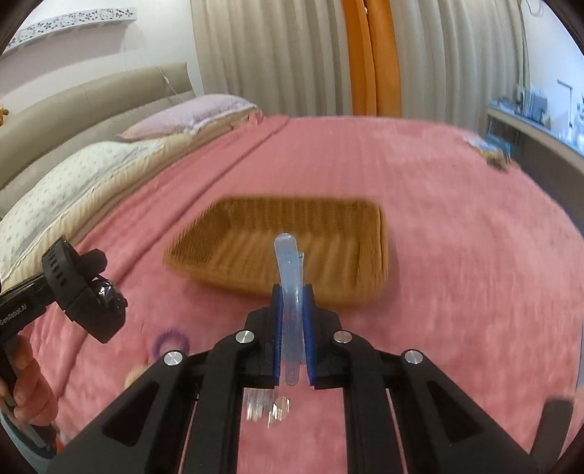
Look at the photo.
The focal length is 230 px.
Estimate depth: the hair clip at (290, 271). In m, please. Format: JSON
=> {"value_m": 0.116}
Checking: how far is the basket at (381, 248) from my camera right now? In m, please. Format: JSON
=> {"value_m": 0.247}
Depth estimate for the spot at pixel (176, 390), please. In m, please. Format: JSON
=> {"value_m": 0.049}
